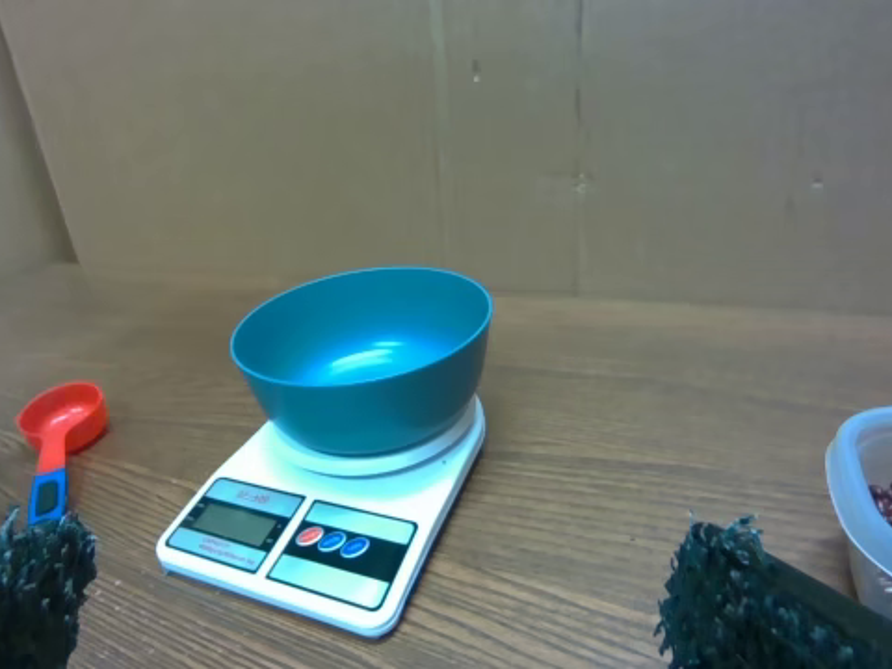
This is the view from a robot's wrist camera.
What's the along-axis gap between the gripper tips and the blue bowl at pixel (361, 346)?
34.9 cm
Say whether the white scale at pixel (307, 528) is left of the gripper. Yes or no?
yes
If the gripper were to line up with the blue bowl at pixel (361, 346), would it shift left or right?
left
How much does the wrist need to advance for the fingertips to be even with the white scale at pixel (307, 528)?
19.2 cm
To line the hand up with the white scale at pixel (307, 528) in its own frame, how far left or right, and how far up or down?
left: 4.6 cm, down: 17.2 cm
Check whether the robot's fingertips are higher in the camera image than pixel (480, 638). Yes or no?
yes
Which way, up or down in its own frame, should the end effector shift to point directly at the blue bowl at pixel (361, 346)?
down
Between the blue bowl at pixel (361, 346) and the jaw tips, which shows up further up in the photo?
the blue bowl at pixel (361, 346)
